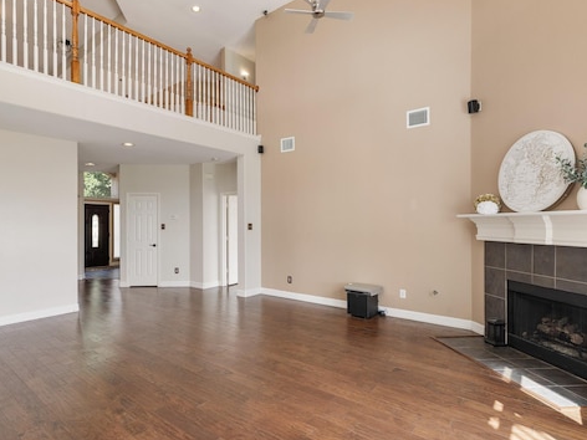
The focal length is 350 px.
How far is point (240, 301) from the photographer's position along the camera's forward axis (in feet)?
19.7

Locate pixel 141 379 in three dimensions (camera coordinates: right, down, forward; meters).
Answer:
(-1.34, 1.40, 2.91)

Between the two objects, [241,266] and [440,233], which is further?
[241,266]

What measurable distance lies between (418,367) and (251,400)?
171cm

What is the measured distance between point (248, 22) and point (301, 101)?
2.21 meters

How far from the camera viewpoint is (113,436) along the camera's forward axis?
2.11m

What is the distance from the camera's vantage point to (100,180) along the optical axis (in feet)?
46.5

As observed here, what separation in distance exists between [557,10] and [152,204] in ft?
22.4

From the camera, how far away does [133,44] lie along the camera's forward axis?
21.1ft

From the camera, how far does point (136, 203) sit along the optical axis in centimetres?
723

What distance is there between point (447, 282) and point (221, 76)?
4.86m

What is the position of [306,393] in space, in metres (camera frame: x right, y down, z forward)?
(0.09, 1.40, 2.83)

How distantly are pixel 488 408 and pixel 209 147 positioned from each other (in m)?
4.85

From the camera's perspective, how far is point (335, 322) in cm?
489

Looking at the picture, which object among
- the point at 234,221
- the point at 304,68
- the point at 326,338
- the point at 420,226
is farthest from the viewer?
the point at 234,221

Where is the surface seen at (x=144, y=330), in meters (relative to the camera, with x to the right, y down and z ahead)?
(-1.91, 1.41, 4.28)

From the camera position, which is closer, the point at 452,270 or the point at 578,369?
the point at 578,369

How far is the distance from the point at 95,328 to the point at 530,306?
5084mm

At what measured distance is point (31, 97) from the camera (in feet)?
11.6

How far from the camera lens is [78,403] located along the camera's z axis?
8.10 feet

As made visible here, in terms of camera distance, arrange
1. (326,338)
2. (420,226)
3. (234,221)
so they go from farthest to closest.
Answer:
(234,221), (420,226), (326,338)

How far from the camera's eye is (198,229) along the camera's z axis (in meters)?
7.27

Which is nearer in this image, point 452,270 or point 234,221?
point 452,270
